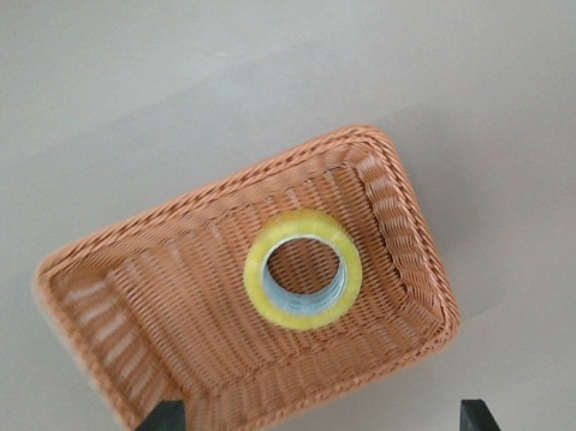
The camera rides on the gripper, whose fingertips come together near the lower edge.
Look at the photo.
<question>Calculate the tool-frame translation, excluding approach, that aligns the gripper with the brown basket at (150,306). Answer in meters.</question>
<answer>Left: 0.200m, down: 0.040m</answer>
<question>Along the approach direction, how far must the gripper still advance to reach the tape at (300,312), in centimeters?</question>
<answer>Roughly 29.0cm</answer>
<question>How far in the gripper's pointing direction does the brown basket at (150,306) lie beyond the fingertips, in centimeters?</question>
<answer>Roughly 31.4cm</answer>
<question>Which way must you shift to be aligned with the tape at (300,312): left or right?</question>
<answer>Left</answer>
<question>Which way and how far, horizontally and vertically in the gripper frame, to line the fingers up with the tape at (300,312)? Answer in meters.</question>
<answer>Left: 0.043m, down: 0.040m</answer>
